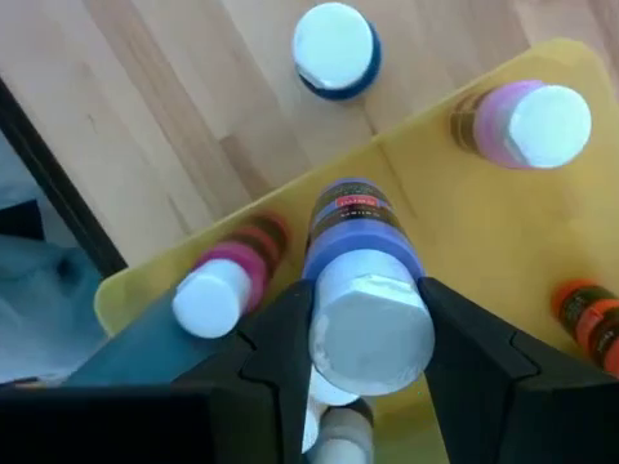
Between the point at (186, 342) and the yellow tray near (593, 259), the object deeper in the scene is the yellow tray near (593, 259).
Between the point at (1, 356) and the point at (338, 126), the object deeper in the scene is the point at (1, 356).
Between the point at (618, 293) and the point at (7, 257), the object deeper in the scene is the point at (7, 257).
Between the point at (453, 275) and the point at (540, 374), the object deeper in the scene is the point at (453, 275).
